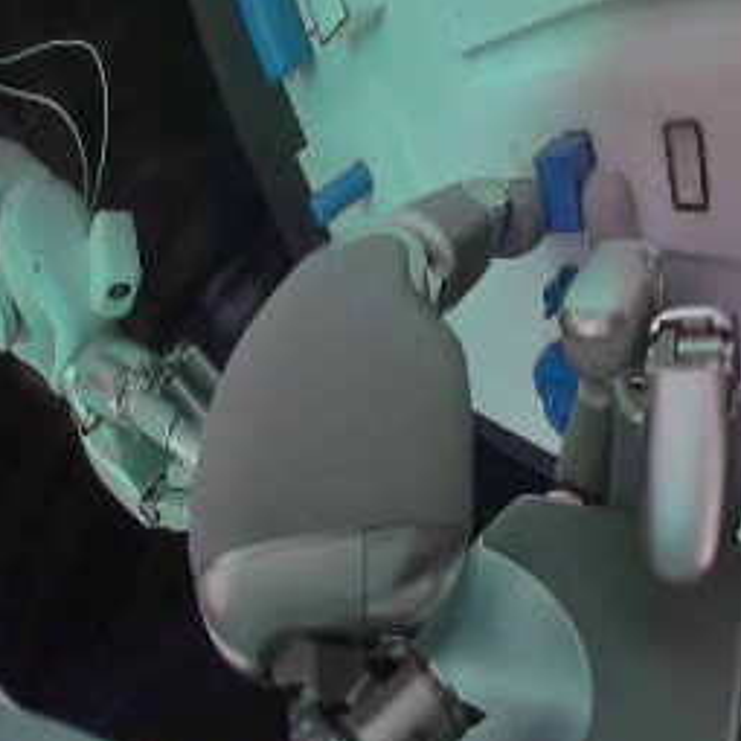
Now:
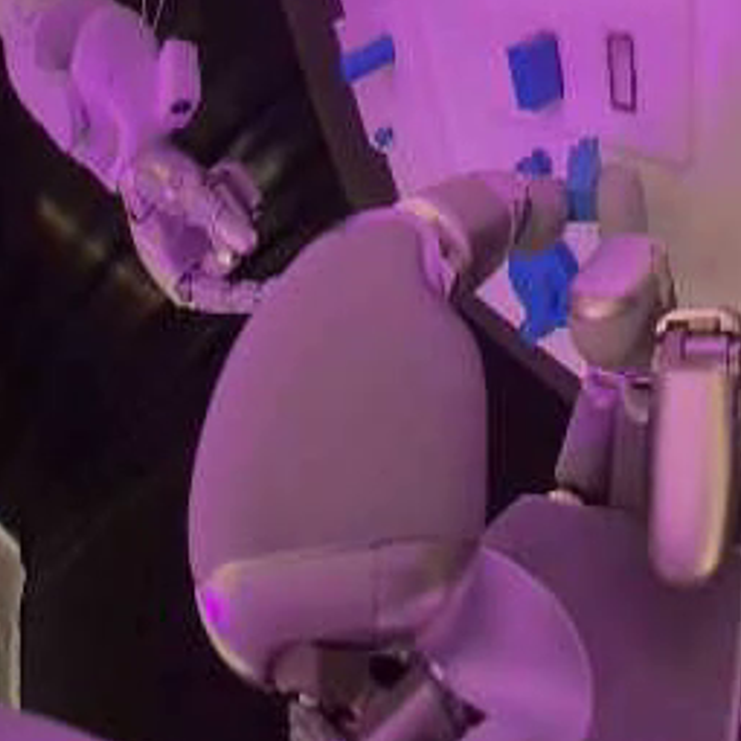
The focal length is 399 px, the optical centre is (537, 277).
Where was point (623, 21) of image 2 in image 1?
[684, 104]
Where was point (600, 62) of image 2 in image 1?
[654, 158]
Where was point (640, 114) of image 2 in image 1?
[714, 213]
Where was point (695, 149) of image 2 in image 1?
out of view
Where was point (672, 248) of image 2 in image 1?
out of view
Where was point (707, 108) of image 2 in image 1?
out of view
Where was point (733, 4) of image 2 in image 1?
out of view
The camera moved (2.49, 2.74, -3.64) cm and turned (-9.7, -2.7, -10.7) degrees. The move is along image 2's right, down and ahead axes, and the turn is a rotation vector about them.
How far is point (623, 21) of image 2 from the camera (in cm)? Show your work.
Same point in image 1: (684, 104)
Lens distortion: too large to triangulate
Depth ≈ 13.6 cm
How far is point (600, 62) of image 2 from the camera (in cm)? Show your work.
Same point in image 1: (654, 158)
Lens distortion: too large to triangulate
Depth ≈ 15.2 cm
